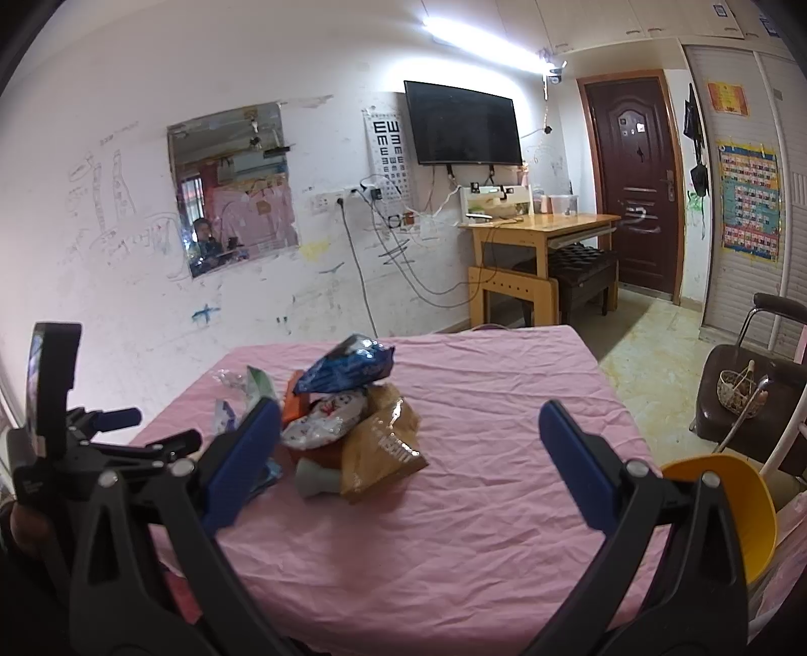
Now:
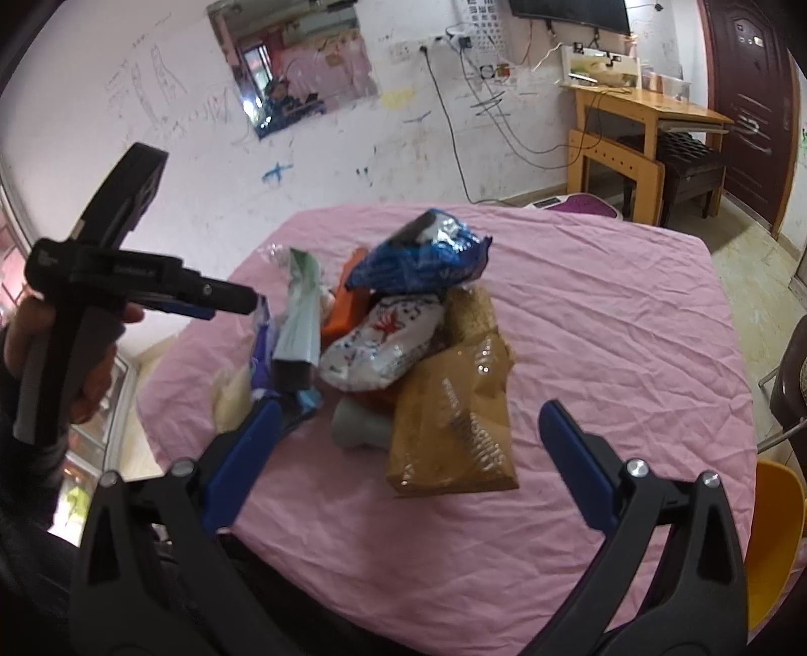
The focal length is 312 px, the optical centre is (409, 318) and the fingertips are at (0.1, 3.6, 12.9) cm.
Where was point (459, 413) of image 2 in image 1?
[384, 437]
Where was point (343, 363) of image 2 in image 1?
[300, 434]
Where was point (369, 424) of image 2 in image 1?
[323, 474]
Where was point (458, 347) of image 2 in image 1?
[379, 412]
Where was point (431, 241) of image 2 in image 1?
[355, 352]
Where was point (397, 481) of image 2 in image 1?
[350, 493]
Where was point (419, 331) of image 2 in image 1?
[352, 409]
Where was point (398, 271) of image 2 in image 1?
[332, 377]
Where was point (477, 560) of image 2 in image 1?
[423, 553]
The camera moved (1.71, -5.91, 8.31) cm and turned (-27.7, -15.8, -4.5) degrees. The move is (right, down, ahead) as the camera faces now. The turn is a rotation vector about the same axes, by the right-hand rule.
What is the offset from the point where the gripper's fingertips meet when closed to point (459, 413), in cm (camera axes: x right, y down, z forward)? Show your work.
Match in image 1: (384, 437)
Lens distortion: small
Corrected for the turn = (384, 437) rotated by (27.7, 15.8, 4.5) degrees = (468, 282)
Parallax in y = 282 - 413 = -131 px
Pixels from centre = 282 - 318 = -36 px
Depth = (focal length * move down - pixels from centre * move ahead) / parallax = (312 * (-5.91) - (-36) * 8.31) / (-131) = (-1843.92 - (-299.16)) / (-131) = -1544.76 / (-131) = 11.8 cm
Right of the camera ~ 2.0 cm
Down from the camera ~ 3.8 cm
Offset = (right, down, depth) - fingertips = (2.0, 3.8, 11.8) - (0.1, 3.6, 12.9) = (1.9, 0.2, -1.1) cm
Would closing now pinch that exact spot? yes
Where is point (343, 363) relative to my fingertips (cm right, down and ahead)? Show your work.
Match in image 1: (300, 434)
Lens distortion: too large to triangulate
Depth ~ 17.4 cm
Right of the camera = (x - centre x) * depth / focal length = (343 - 409) * 17.4 / 312 = -3.7 cm
Down from the camera = (y - centre y) * depth / focal length = (363 - 318) * 17.4 / 312 = 2.5 cm
Offset = (right, down, depth) - fingertips = (-3.7, 2.5, 17.4) - (0.1, 3.6, 12.9) = (-3.8, -1.1, 4.5) cm
Would closing now pinch that exact spot? no
